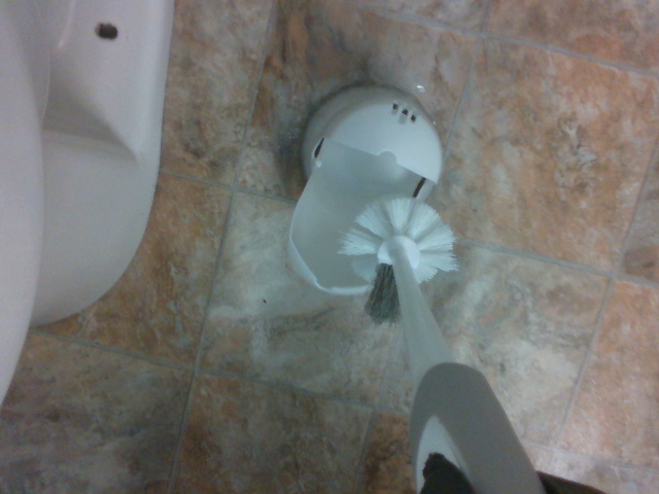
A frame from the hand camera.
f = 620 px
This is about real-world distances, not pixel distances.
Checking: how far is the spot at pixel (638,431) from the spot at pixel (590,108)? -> The spot at pixel (638,431) and the spot at pixel (590,108) are 31.5 centimetres apart.
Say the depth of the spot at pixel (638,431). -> The depth of the spot at pixel (638,431) is 61.3 centimetres.
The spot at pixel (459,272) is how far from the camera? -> Seen from the camera, the spot at pixel (459,272) lies at a depth of 59.0 centimetres.
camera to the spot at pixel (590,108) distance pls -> In this image, the depth of the spot at pixel (590,108) is roughly 56.8 centimetres.
